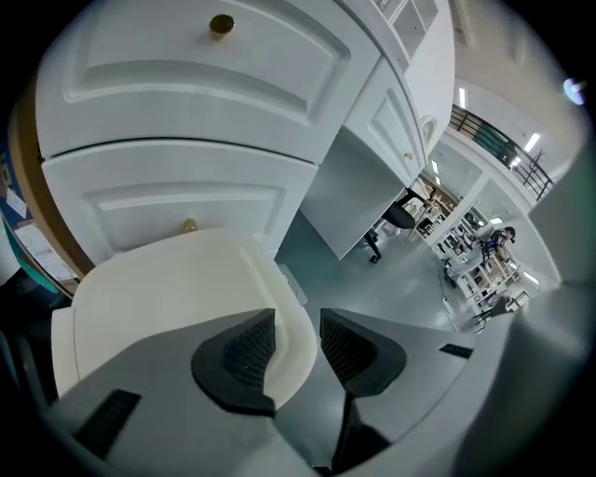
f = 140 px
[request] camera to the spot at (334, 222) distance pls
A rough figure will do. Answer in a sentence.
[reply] From the lens, the spot at (334, 222) is about 95 cm away.
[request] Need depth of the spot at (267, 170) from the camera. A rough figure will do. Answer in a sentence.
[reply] The distance between the lens and the spot at (267, 170) is 19 cm.
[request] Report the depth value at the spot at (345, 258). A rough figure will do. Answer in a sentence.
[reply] Looking through the camera, the spot at (345, 258) is about 101 cm away.
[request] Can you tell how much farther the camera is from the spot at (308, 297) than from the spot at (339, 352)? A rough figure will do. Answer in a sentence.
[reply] Behind the spot at (339, 352), at a greater camera distance, sits the spot at (308, 297), by 61 cm.
